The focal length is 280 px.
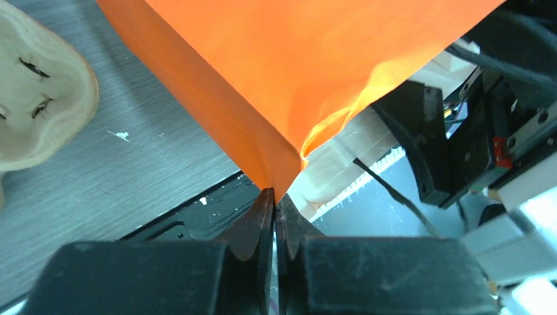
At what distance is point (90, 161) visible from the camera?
11.28 inches

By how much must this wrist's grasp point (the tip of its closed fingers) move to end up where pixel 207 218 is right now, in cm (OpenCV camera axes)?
(-8.7, 5.7, 20.8)

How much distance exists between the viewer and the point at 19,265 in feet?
0.900

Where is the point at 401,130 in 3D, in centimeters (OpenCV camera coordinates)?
(9.0, -2.1, 20.8)

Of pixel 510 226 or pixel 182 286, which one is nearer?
pixel 182 286

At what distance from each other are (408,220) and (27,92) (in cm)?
59.4

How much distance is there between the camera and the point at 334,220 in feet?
1.517

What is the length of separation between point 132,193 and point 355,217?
0.345m

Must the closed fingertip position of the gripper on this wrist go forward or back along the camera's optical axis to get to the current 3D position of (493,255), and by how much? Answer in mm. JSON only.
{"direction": "back", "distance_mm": 32}

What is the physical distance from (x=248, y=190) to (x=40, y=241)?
0.738 ft

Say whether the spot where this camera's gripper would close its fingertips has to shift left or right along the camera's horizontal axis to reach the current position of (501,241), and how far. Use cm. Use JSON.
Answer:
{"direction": "right", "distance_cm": 9.2}

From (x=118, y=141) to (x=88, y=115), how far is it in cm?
8.0

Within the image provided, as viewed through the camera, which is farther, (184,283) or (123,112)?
(123,112)

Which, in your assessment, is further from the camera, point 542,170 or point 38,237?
point 38,237

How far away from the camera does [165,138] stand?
317 millimetres

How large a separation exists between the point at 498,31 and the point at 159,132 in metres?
0.298

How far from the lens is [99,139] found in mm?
287

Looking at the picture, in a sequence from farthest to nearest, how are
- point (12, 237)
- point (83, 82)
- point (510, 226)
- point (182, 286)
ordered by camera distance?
point (12, 237) → point (83, 82) → point (510, 226) → point (182, 286)

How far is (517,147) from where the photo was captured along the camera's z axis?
14.3cm

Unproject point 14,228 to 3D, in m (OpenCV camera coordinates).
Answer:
(-0.251, 0.066, 0.267)

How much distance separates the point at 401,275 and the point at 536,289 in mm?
134

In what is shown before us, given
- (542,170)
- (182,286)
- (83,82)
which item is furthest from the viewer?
(83,82)

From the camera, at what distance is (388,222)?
20.94 inches

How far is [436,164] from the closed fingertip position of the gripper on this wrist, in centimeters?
12.0

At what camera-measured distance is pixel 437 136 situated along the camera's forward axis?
203 millimetres

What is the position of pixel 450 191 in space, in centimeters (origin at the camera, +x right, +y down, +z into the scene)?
(11.2, 2.1, 18.4)

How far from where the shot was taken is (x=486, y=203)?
689 mm
